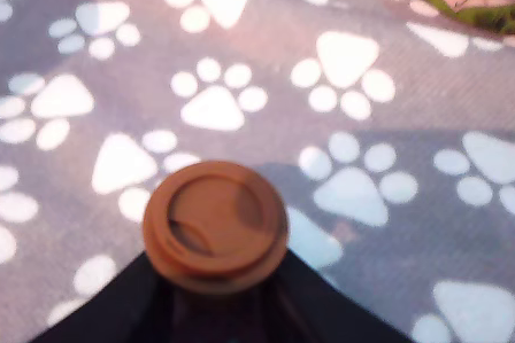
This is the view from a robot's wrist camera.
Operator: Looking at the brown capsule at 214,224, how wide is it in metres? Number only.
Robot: 0.029
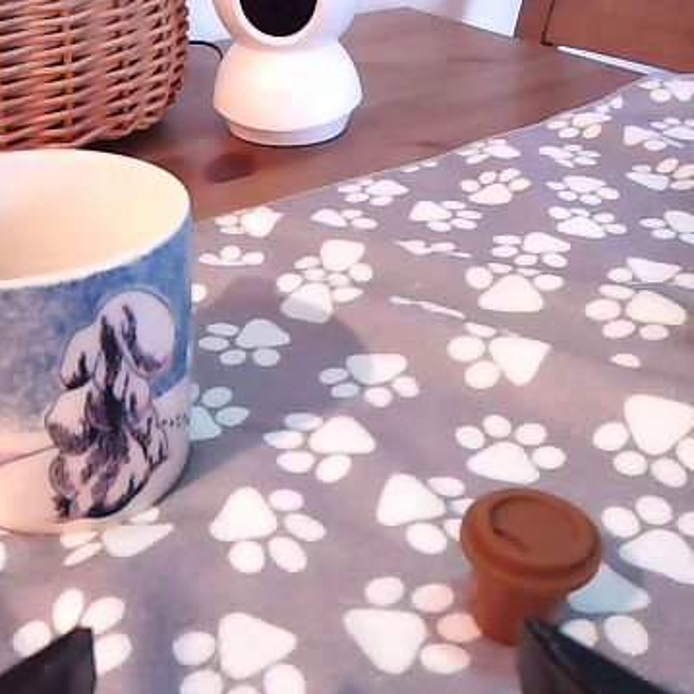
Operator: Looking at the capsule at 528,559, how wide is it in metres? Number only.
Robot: 0.031
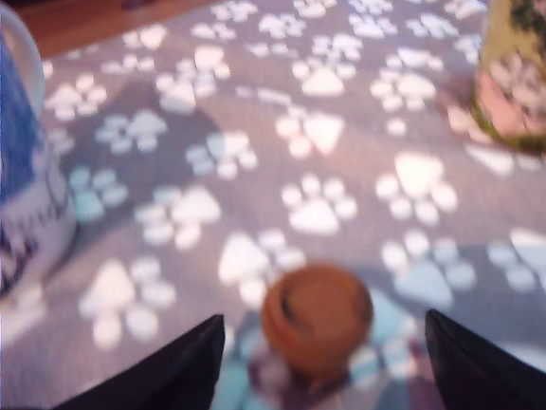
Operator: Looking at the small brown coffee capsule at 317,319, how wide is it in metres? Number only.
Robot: 0.027
